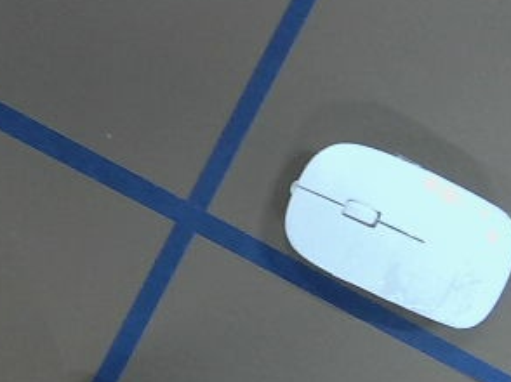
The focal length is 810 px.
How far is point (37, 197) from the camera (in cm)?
32.5
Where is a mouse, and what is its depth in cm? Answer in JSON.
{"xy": [402, 237], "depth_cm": 34.8}
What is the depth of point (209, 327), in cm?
35.0
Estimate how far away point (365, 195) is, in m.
0.34
